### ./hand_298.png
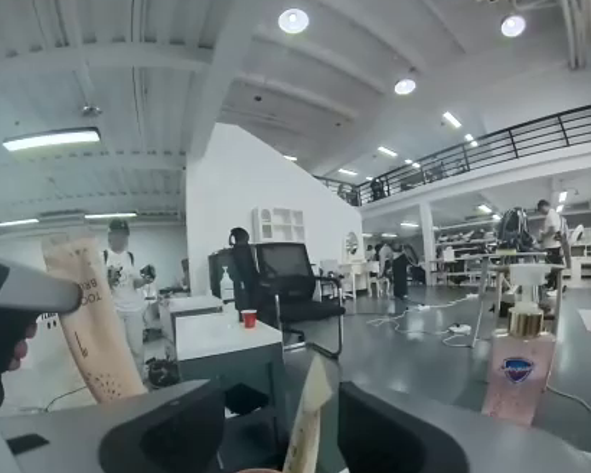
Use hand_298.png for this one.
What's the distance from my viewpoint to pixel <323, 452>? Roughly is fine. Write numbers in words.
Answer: Sixty centimetres.
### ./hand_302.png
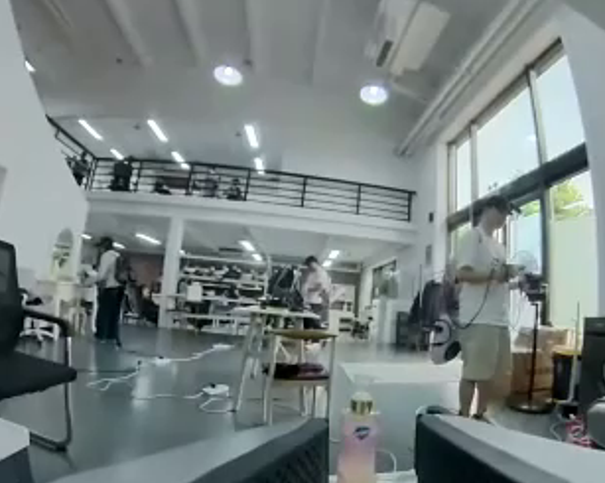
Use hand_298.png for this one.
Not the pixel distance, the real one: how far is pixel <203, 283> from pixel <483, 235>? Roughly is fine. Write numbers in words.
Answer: Five hundred eighty-nine centimetres.
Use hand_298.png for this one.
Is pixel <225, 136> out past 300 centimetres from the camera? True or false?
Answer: True.
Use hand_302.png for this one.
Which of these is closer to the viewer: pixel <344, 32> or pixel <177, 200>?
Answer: Pixel <344, 32>.
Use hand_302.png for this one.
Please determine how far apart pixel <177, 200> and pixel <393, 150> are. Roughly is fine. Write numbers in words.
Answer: Four hundred fifty-six centimetres.
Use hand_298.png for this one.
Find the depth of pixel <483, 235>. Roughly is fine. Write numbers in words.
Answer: Four hundred thirty-one centimetres.
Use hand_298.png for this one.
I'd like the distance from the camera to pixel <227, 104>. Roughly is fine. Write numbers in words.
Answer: Five hundred sixty-four centimetres.
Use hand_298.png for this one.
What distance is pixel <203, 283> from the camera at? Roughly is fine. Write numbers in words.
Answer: Two hundred sixty-nine centimetres.
